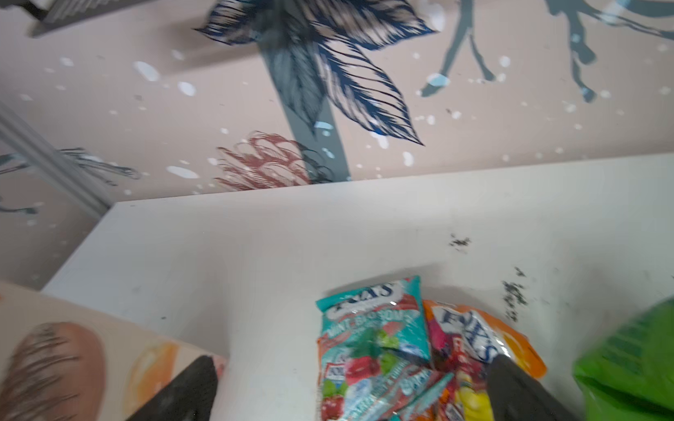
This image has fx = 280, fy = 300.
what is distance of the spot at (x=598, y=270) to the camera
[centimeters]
31.0 cm
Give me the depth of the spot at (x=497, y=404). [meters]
0.085 m
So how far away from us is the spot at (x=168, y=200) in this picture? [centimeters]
65.2 cm
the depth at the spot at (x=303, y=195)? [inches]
21.1 in
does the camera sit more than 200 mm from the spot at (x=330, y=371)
Yes
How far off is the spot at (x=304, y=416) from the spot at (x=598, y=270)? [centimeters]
37.8 cm
